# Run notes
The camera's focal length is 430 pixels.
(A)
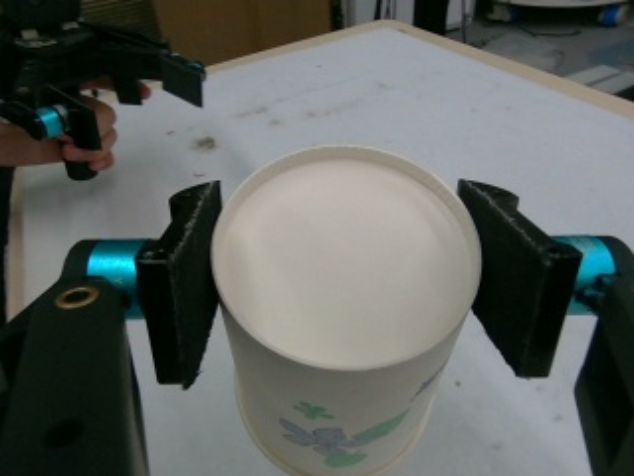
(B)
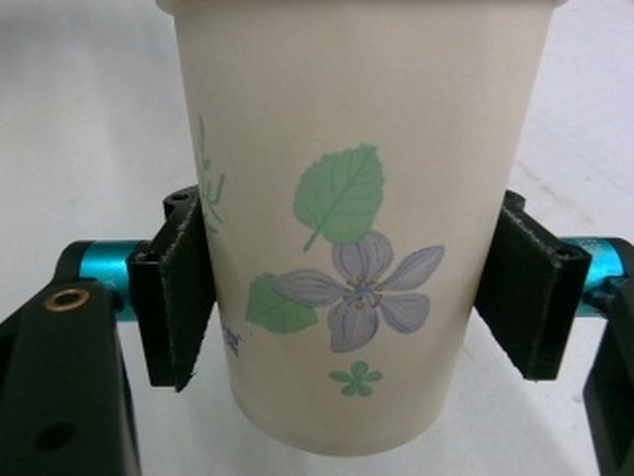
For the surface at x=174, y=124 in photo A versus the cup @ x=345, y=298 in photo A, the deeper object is the surface at x=174, y=124 in photo A.
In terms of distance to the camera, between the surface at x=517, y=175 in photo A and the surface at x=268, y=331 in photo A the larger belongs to the surface at x=517, y=175 in photo A.
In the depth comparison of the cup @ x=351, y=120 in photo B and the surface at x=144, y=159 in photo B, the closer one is the cup @ x=351, y=120 in photo B.
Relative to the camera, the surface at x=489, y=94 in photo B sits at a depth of 6.4 cm.
